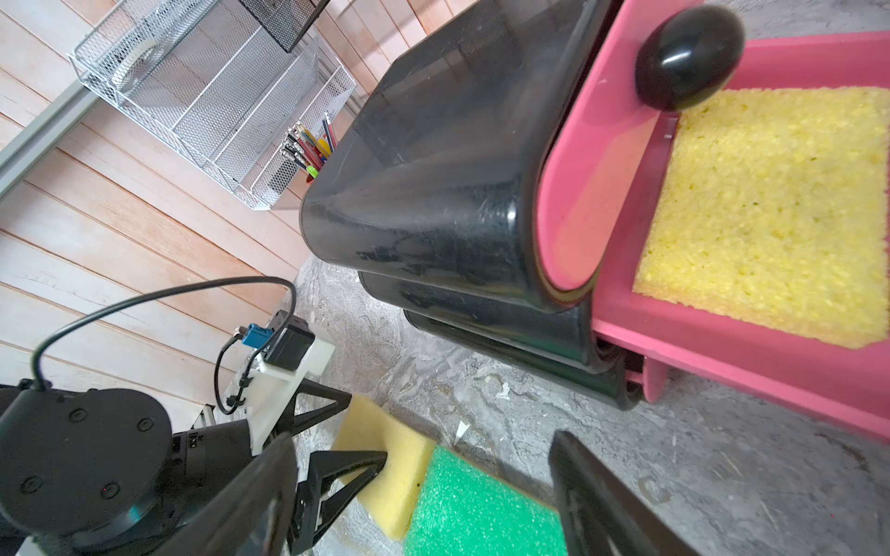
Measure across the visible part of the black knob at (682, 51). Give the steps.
Physical size: about 3.0 cm
Edges: (661, 24), (715, 92)
Apparent size = sqrt((715 - 661)^2 + (92 - 24)^2) = 87 px
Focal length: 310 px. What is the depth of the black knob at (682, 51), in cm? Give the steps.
Depth = focal length * physical size / apparent size = 310 * 3.0 / 87 = 10.7 cm
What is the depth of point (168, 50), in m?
0.51
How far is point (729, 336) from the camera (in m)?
0.13
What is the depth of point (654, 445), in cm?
18.4
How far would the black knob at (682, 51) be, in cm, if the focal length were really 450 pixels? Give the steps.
Depth = focal length * physical size / apparent size = 450 * 3.0 / 87 = 15.5 cm
